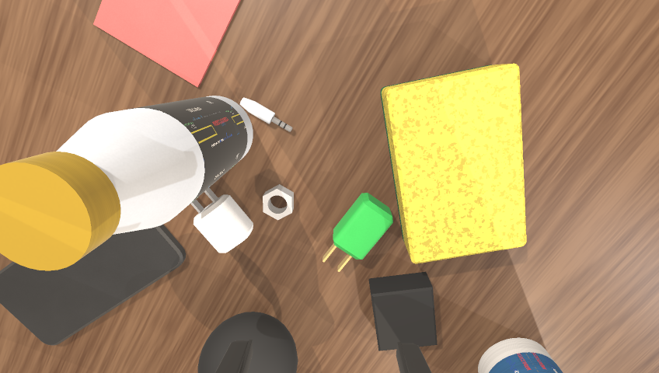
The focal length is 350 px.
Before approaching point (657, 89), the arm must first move 20.1 cm right and 6.2 cm up.
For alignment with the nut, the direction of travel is left.
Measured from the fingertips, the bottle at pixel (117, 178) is 7.8 cm away.
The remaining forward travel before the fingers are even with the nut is 14.2 cm.
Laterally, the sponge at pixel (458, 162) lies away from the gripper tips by 7.3 cm right.
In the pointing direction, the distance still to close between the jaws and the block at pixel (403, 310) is 12.3 cm.
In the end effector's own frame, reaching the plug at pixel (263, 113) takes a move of 4.0 cm left, 4.9 cm up and 14.1 cm forward.
